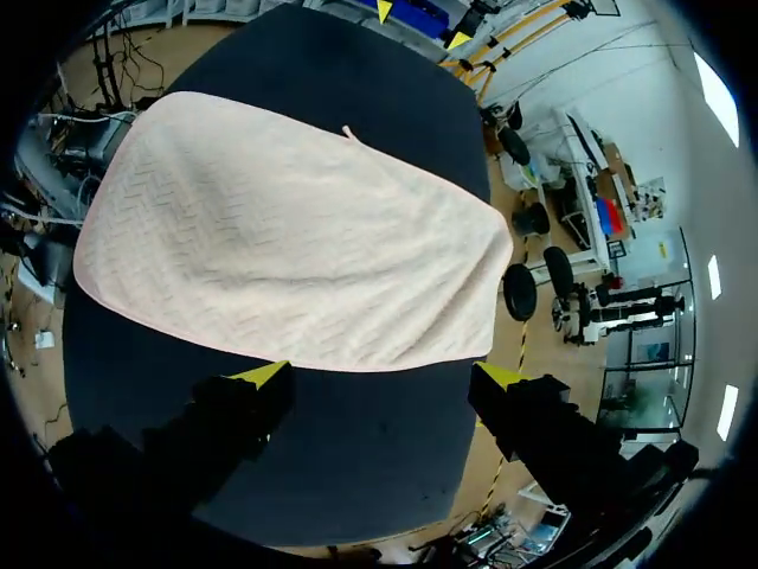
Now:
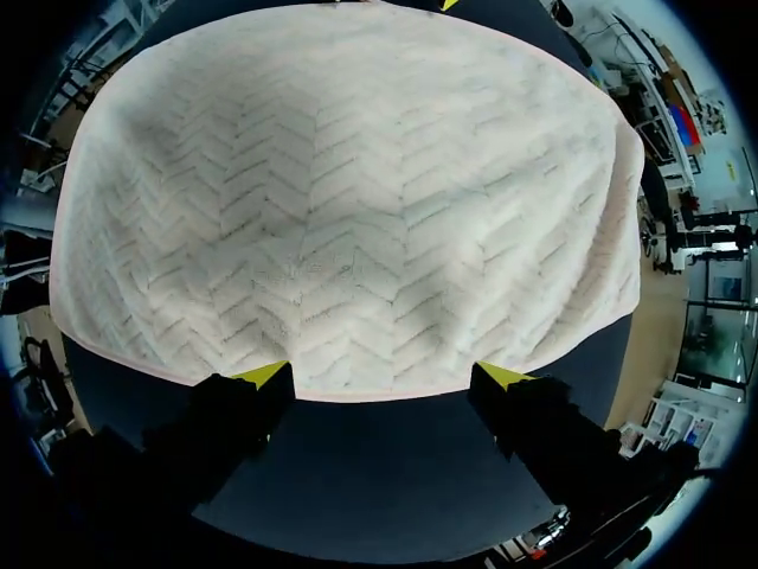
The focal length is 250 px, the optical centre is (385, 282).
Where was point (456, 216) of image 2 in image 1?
[358, 286]
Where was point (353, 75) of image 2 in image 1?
[325, 199]
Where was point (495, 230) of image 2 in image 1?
[376, 295]
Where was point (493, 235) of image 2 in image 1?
[375, 297]
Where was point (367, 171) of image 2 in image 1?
[322, 258]
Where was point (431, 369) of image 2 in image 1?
[337, 356]
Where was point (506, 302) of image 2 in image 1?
[378, 330]
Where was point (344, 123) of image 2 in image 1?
[315, 230]
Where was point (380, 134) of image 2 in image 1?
[331, 240]
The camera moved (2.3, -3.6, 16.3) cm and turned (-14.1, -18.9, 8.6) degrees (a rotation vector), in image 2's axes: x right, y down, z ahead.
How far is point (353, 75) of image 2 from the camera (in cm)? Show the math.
Match in image 1: (325, 199)
Lens distortion: too large to triangulate
Estimated depth ≈ 12.8 cm
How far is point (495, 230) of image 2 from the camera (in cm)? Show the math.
Match in image 1: (376, 295)
Lens distortion: too large to triangulate
Estimated depth ≈ 14.1 cm
